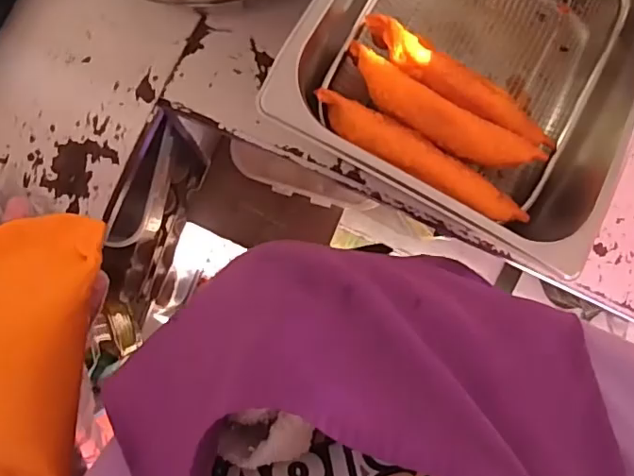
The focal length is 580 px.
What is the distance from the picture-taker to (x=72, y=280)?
300mm

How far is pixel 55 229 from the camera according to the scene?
12.22 inches

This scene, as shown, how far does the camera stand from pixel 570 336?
8.87 inches

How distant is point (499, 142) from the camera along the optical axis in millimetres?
419

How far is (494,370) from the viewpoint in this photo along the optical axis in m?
0.206

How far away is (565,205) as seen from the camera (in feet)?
1.556

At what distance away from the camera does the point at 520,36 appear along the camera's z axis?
1.801 feet

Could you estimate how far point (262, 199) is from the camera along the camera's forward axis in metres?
0.795
